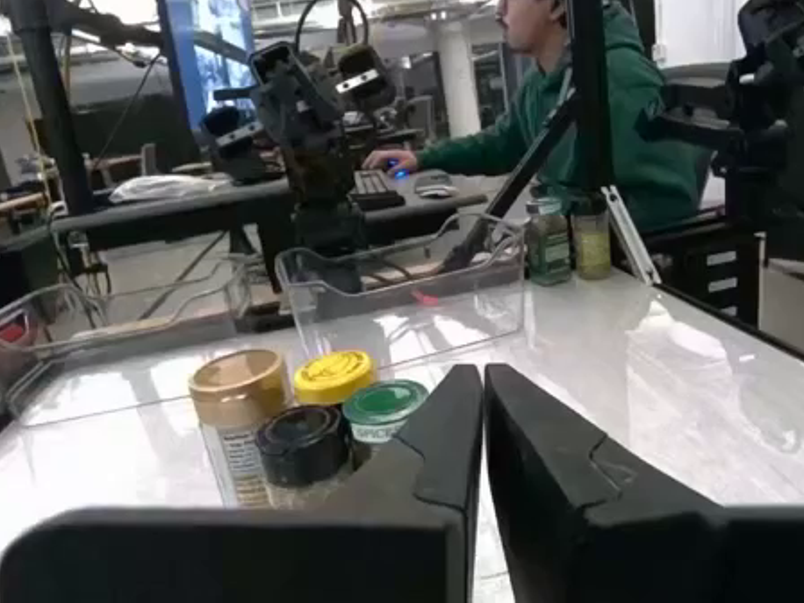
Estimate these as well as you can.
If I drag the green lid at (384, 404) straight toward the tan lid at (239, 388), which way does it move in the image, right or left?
left

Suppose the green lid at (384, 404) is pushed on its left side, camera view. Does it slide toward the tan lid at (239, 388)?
no

